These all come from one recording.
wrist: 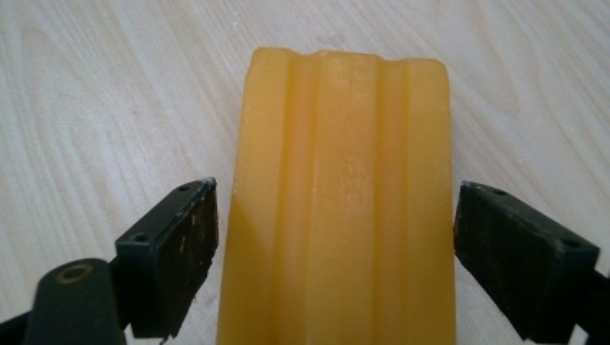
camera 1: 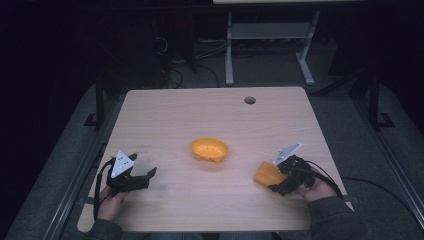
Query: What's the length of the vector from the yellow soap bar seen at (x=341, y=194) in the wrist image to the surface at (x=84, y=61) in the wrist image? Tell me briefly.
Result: Somewhere around 13 cm.
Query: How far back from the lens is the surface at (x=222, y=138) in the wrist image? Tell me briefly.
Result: 13 cm.
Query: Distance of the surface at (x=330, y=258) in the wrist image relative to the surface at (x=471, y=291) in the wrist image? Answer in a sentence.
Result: It comes to 7 cm.
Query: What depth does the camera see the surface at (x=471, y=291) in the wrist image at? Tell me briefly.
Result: 13 cm.
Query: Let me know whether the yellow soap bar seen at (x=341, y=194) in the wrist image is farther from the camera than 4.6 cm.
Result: Yes.
